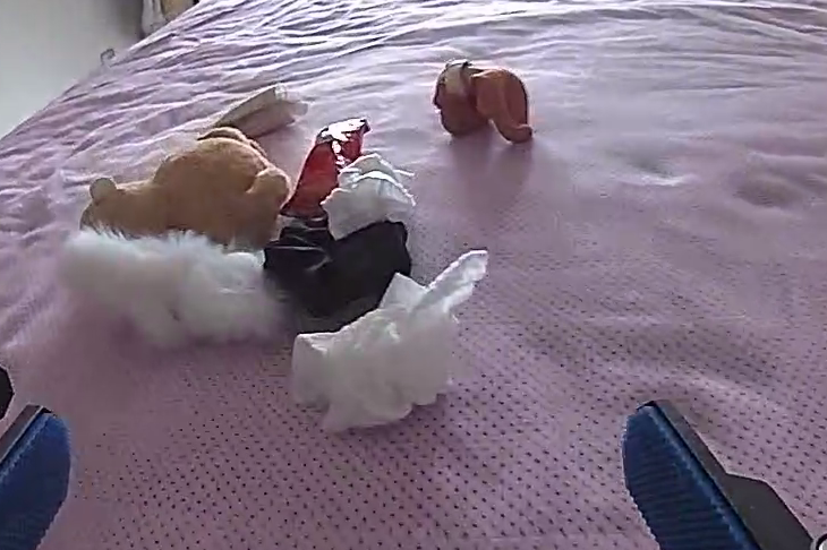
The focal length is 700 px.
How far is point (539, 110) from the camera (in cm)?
48.4
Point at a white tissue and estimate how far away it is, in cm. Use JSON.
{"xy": [386, 366], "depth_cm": 24.9}
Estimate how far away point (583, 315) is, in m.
0.285
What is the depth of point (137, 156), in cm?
59.7
